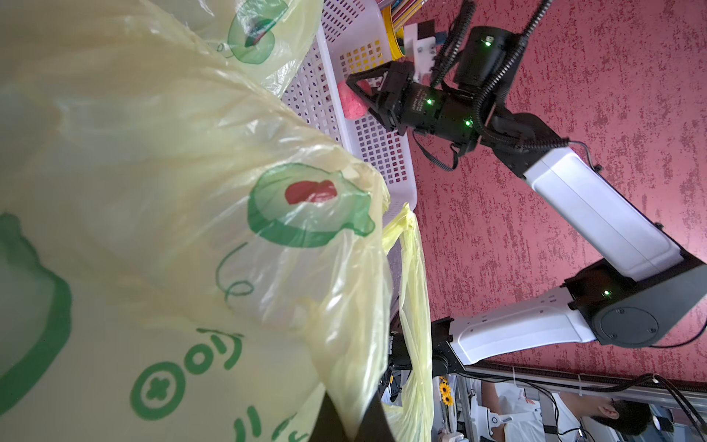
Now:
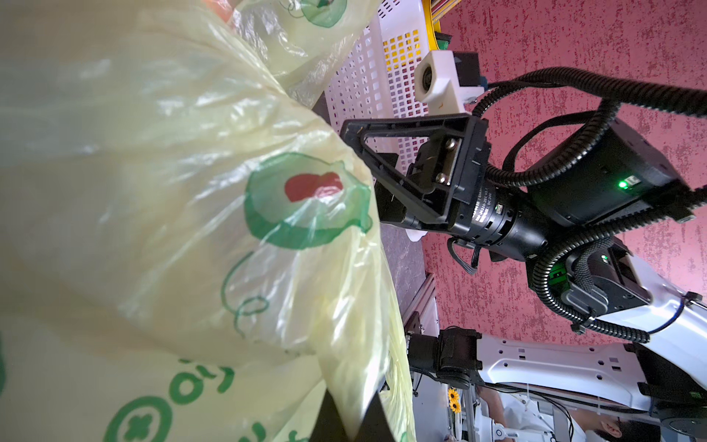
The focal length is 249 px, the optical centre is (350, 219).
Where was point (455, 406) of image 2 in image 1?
[448, 399]
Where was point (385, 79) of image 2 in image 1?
hidden
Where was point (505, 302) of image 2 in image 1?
[487, 294]
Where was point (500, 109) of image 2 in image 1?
hidden
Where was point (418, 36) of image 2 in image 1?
[380, 46]
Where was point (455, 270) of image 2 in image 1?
[438, 265]
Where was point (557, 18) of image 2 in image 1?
[515, 18]
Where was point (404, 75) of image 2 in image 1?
hidden
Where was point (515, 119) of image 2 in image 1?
hidden
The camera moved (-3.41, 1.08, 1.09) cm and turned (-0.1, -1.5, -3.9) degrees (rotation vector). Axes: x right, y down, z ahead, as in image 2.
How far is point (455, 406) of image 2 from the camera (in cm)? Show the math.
In image 1: (448, 399)
Lens distortion: small, but non-square pixels can throw off triangulation
Estimated depth ≈ 82.6 cm
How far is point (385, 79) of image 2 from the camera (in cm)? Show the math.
In image 1: hidden, so can't triangulate
Estimated depth ≈ 47.9 cm
